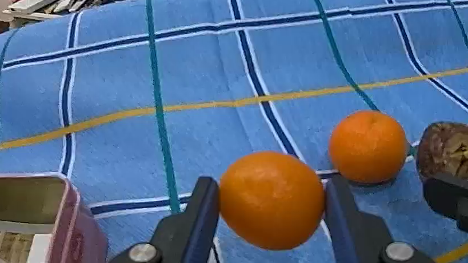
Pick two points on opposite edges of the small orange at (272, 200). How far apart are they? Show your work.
True size ≈ 3.5 cm
Endpoints: (272, 151), (272, 249)
Size in pixels = 249 - 151 = 98 px
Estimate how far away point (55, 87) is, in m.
0.248
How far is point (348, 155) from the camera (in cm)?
19.0
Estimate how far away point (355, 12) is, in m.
0.315
